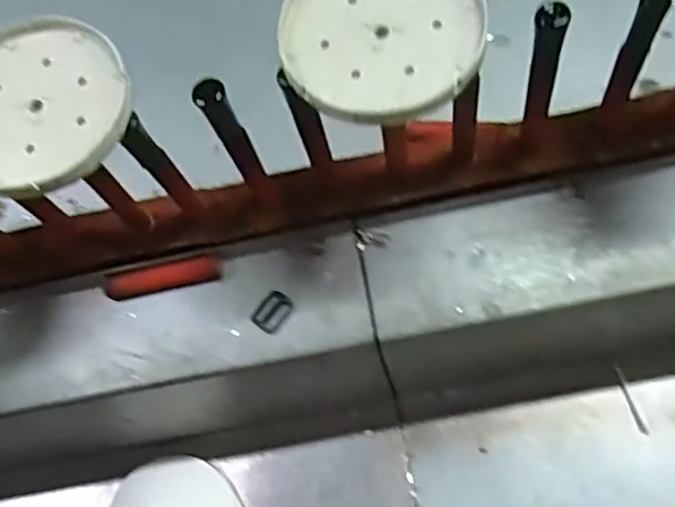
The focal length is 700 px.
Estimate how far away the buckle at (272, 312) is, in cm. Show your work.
Opposite edges: (286, 295), (259, 328)
Actual span ≈ 3.3 cm
Span in the image = √((286 − 259)² + (328 − 295)²) = 43 px
Distance = focal length × actual span ÷ span in the image = 700 × 3.3 ÷ 43 = 53.7 cm
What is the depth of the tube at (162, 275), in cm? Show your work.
Opposite edges: (103, 290), (220, 265)
Actual span ≈ 9.3 cm
Span in the image = √((220 − 103)² + (290 − 265)²) = 120 px
Distance = focal length × actual span ÷ span in the image = 700 × 9.3 ÷ 120 = 54.3 cm
